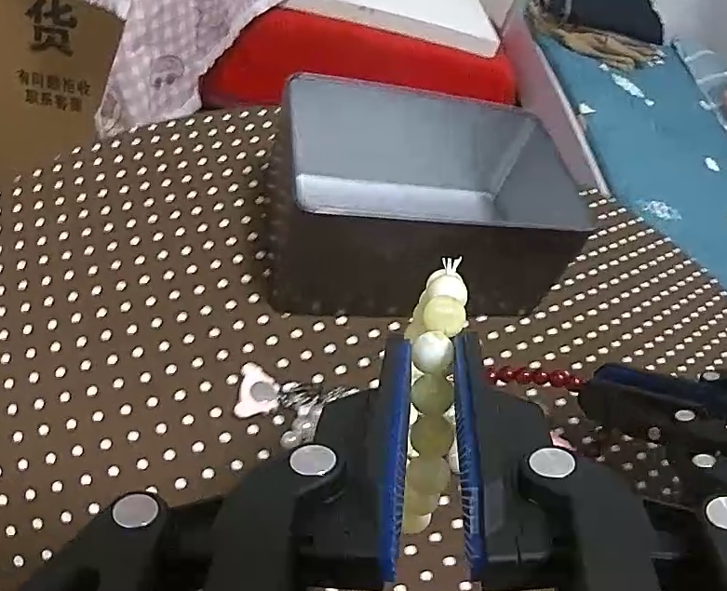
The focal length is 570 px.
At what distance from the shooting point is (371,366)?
0.859 feet

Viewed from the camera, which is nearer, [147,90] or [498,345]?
[498,345]

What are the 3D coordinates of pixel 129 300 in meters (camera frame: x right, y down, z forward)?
(-0.106, 0.005, 0.247)

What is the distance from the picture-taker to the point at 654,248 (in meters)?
0.375

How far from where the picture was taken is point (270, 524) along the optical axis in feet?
0.238

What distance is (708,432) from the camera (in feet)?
0.551

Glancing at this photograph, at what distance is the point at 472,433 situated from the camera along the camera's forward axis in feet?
0.293

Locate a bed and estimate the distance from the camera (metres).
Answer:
(713, 180), 1.089 metres

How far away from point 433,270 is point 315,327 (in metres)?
0.061

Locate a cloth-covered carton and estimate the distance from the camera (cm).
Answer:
[44,67], 84.4 cm

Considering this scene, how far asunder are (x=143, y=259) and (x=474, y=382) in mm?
207

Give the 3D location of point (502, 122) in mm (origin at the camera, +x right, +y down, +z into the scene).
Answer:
(77, -97, 306)

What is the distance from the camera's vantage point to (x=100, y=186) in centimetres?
27.9

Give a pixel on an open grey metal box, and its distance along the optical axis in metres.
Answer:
[424, 180], 0.338 metres

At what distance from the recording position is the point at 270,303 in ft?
0.879

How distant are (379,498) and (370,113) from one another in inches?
9.56

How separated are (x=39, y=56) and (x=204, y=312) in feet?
2.818

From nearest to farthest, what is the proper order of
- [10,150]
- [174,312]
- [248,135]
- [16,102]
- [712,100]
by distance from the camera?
[174,312]
[248,135]
[16,102]
[10,150]
[712,100]

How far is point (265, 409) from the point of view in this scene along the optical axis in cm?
23.0

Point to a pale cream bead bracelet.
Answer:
(434, 328)

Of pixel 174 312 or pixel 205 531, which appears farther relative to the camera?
pixel 174 312
